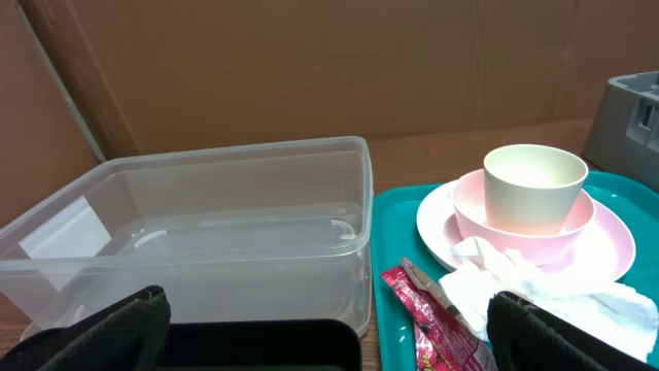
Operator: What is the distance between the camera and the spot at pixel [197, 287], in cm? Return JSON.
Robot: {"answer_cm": 24.1}
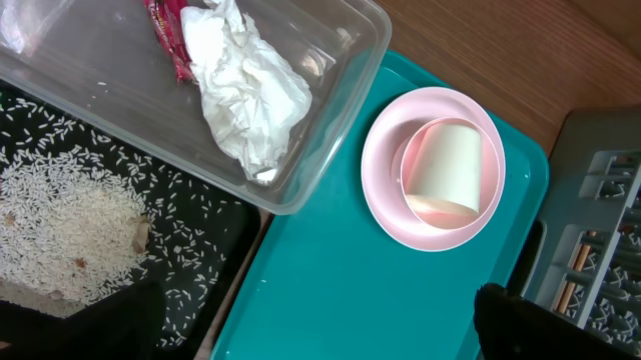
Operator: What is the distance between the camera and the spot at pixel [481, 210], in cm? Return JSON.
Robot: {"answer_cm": 38.8}
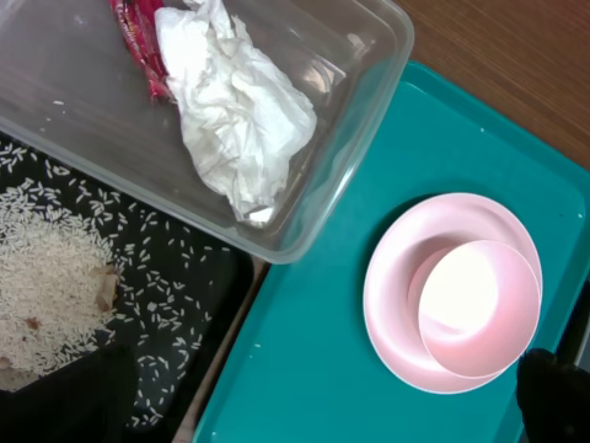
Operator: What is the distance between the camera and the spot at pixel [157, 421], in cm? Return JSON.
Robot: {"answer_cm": 34.0}
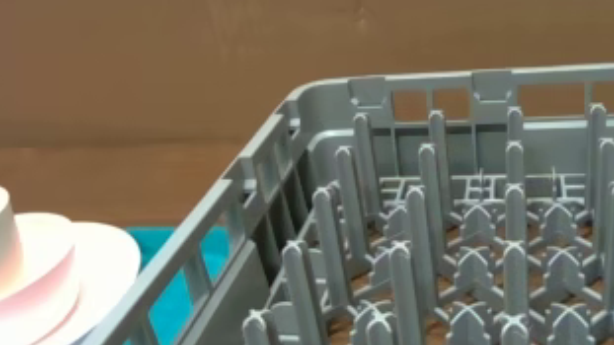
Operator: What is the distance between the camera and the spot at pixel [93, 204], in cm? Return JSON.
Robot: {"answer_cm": 62.1}
